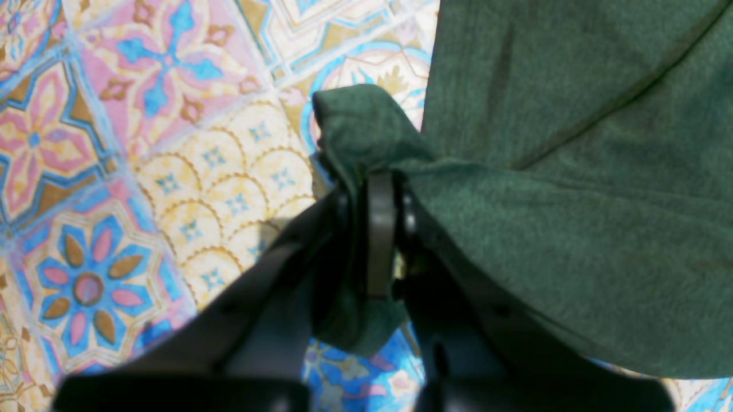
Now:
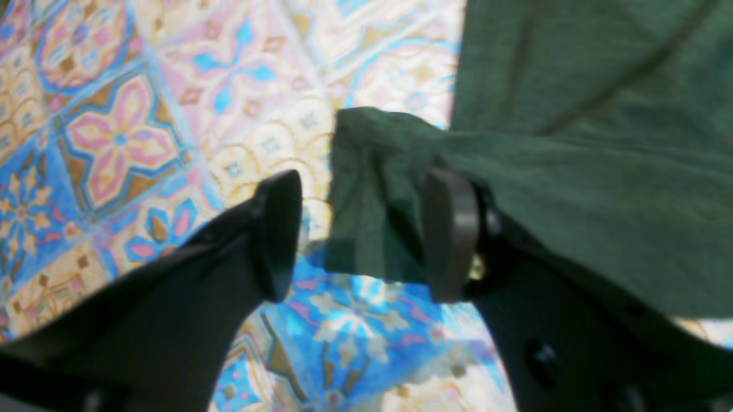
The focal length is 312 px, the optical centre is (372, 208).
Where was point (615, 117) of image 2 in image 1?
[599, 149]
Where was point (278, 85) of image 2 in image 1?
[223, 85]
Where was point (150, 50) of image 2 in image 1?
[73, 34]
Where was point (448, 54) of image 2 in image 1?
[421, 64]
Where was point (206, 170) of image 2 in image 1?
[134, 183]
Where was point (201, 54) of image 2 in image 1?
[129, 40]
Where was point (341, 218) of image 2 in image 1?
hidden
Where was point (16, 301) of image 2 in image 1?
out of view
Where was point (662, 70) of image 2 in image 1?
[653, 100]
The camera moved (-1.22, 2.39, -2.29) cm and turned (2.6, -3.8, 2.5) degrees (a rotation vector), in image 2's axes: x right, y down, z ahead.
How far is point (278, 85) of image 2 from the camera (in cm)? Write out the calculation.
Same point in image 1: (223, 85)
Lens distortion: small
With the camera's turn undone = (223, 85) rotated by (-2.6, 3.8, -2.5) degrees = (245, 110)
Disparity in x = 245 - 278 = -33 px
Pixels from centre = 245 - 372 = -127 px
Depth = (focal length × move right - pixels from centre × move ahead) / disparity = (312 × (-1.22) - (-127) × (-2.29)) / (-33) = (-380.64 - 290.83) / (-33) = -671.47 / (-33) = 20.3 cm
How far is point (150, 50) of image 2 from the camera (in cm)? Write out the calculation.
Same point in image 1: (73, 34)
Lens distortion: too large to triangulate
Depth by eye ≈ 21.2 cm
